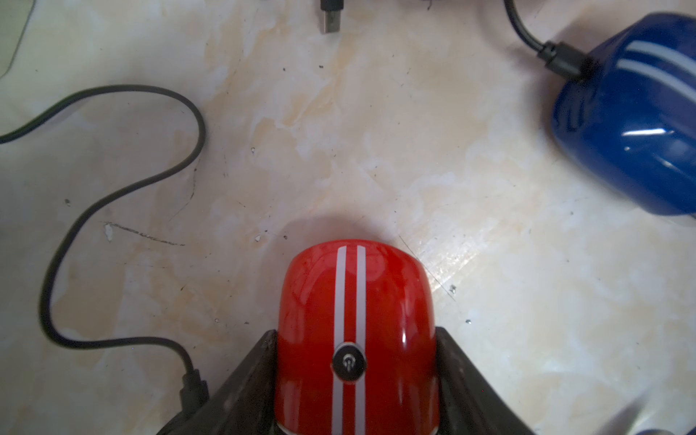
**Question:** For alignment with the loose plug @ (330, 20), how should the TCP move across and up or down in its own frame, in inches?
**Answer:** Left by 0.3 in; up by 4.3 in

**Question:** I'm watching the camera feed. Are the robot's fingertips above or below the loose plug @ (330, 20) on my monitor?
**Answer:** Below

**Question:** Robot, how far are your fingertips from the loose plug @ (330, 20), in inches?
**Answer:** About 5.1 in

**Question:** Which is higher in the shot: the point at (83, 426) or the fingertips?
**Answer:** The fingertips

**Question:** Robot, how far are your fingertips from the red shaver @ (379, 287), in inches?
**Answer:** About 1.4 in

